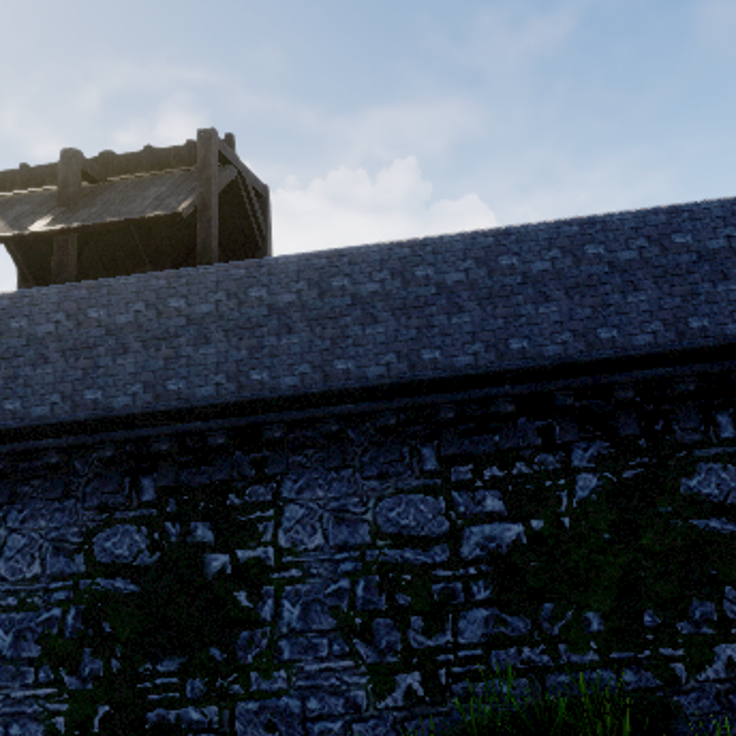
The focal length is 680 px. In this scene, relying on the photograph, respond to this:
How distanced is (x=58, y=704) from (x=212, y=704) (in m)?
2.63

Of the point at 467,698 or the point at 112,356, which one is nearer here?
the point at 467,698

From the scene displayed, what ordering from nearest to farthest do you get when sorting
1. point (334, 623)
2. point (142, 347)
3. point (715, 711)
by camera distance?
1. point (715, 711)
2. point (334, 623)
3. point (142, 347)

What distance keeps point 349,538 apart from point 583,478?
159 inches

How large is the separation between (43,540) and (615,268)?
11007 millimetres

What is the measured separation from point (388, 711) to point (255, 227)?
10617 mm

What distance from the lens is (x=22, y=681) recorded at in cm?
1305

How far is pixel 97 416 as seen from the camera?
12.9 metres

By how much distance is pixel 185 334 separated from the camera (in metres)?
12.9

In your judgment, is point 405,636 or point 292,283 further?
point 292,283

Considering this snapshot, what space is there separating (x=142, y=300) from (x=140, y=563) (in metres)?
4.57

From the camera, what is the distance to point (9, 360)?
44.7 feet

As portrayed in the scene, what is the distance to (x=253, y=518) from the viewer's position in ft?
41.0

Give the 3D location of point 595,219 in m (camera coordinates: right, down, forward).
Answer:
(3.98, -2.60, 11.29)

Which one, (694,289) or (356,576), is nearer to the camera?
(694,289)

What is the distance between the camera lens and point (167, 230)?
17032 millimetres

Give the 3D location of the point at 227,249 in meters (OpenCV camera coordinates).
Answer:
(-3.26, -2.93, 17.09)

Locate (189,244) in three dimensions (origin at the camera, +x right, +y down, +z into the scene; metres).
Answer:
(-4.15, -3.02, 17.13)

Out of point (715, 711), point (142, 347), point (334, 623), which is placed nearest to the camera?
point (715, 711)

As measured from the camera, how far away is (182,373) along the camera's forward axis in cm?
1273

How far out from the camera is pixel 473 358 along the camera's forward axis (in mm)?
11444

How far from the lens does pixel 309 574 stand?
12081 millimetres

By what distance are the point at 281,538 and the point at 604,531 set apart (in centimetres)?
541
